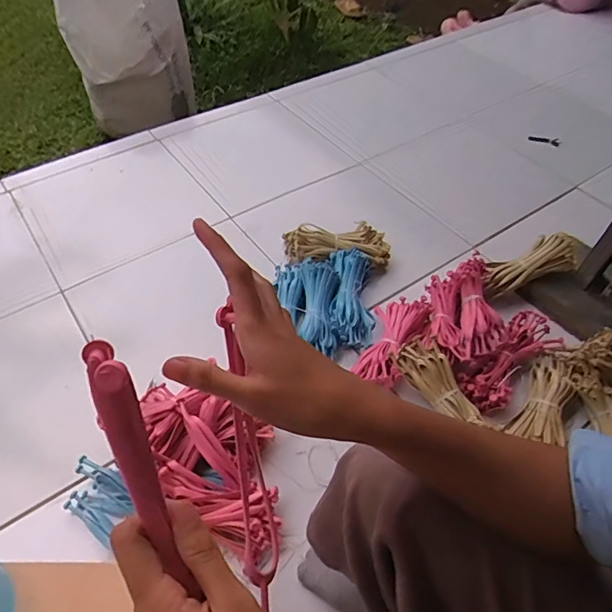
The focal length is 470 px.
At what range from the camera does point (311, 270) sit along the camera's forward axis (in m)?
0.89

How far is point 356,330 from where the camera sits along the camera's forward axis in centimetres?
85.4

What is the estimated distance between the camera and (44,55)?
1995mm

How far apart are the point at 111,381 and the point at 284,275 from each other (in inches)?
28.52

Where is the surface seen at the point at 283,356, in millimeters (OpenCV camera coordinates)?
(-13, 29, 267)

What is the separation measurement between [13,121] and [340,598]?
6.306 feet

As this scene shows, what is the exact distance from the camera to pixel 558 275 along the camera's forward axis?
0.90 metres

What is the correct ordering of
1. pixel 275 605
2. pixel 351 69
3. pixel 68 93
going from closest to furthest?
pixel 275 605, pixel 351 69, pixel 68 93

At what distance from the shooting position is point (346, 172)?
1182 millimetres

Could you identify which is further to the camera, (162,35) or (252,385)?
(162,35)

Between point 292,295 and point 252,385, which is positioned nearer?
point 252,385

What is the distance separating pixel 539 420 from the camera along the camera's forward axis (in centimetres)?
73.7

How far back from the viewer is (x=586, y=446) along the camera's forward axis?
324 mm

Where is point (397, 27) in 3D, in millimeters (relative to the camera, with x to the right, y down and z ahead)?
(446, -1354, 2302)

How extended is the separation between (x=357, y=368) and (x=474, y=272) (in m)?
0.27

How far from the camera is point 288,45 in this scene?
2106mm

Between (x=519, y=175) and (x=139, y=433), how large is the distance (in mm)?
1323

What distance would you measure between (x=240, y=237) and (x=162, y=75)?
67.7 cm

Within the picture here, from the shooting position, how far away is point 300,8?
194.4 centimetres

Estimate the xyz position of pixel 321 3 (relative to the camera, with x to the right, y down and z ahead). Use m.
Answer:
(0.080, -1.549, 2.420)

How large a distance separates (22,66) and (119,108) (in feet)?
2.73

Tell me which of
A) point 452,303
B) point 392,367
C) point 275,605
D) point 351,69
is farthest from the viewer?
point 351,69

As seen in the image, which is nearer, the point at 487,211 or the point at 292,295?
the point at 292,295
